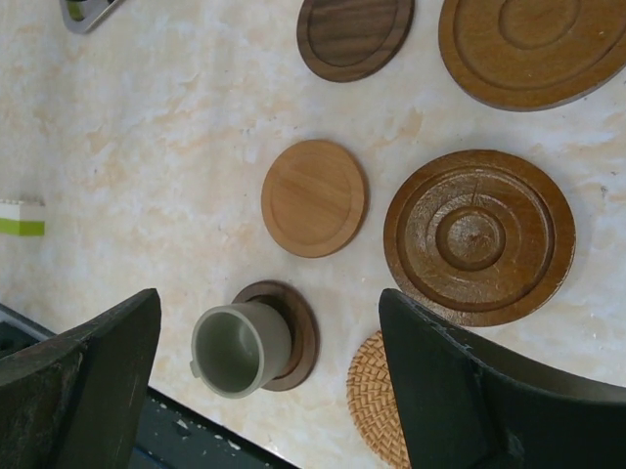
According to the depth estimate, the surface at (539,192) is 0.25 metres from the camera.
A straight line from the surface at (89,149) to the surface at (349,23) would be 0.33 metres long.
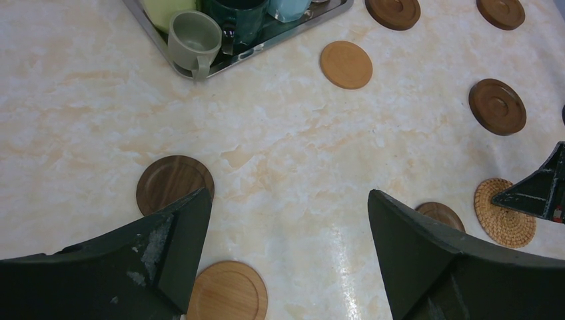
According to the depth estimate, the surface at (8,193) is 0.31 metres from the camera.
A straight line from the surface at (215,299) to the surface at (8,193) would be 0.26 metres long.
